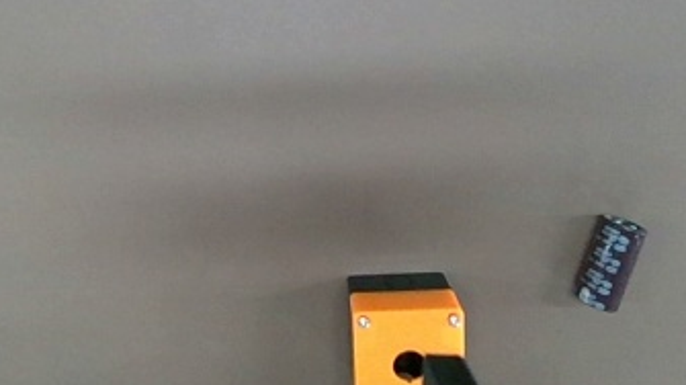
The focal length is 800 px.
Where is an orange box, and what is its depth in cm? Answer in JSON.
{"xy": [404, 316], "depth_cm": 52.0}
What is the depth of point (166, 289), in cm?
58.8
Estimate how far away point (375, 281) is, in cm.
57.2
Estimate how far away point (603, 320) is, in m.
0.574
